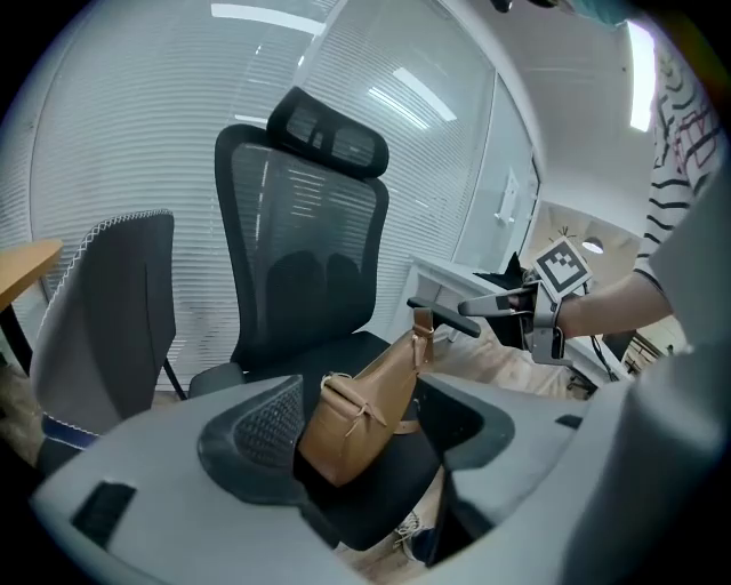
camera depth of the bag (inches): 5.4
